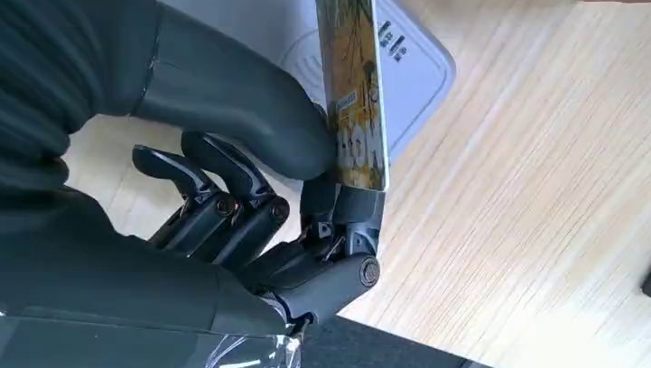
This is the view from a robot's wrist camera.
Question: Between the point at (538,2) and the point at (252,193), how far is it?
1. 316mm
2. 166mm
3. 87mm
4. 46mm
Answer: 2. 166mm

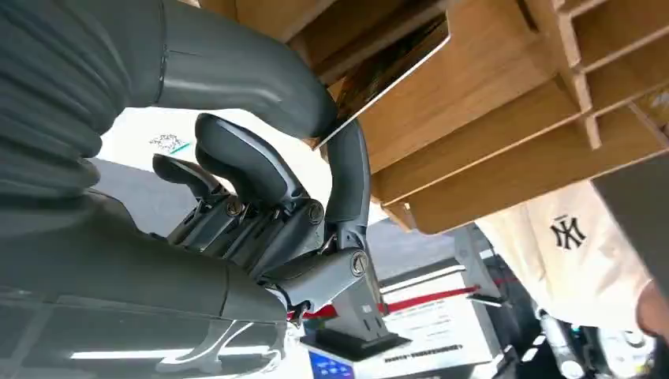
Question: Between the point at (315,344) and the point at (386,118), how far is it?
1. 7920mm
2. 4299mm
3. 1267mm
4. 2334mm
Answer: 3. 1267mm

